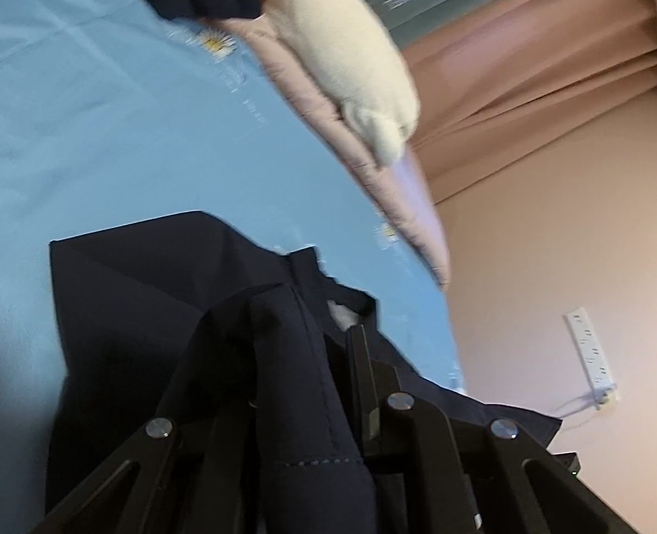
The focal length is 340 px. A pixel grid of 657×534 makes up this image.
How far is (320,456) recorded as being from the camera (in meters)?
0.062

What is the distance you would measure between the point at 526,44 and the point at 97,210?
1696 mm

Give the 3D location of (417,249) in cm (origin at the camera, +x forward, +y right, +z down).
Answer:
(97.4, 26.5, -5.1)

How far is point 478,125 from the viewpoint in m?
1.438

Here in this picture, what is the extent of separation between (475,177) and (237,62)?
4.796 feet

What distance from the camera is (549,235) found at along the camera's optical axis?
50.32 inches

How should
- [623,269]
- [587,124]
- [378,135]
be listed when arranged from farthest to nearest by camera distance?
[587,124] → [623,269] → [378,135]

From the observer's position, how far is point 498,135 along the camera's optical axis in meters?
1.453

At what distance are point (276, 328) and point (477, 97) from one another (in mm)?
1660

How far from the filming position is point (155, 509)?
46mm

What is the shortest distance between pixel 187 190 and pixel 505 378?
131.6 cm

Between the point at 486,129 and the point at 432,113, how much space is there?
0.952 feet

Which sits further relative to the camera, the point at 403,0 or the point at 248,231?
the point at 403,0

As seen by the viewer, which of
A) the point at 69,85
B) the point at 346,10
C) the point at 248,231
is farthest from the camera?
the point at 346,10

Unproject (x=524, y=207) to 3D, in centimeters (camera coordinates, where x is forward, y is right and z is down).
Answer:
(141.0, 94.9, -28.3)

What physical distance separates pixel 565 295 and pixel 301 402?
4.755ft

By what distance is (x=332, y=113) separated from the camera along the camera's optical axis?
668 mm

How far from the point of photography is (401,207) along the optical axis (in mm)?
858

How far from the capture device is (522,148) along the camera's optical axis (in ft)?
4.817

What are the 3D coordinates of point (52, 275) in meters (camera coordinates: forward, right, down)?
(0.156, -0.172, 0.007)

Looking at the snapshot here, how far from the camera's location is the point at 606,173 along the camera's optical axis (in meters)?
1.166

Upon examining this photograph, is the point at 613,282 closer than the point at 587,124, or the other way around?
the point at 613,282

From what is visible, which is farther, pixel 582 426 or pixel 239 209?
pixel 582 426
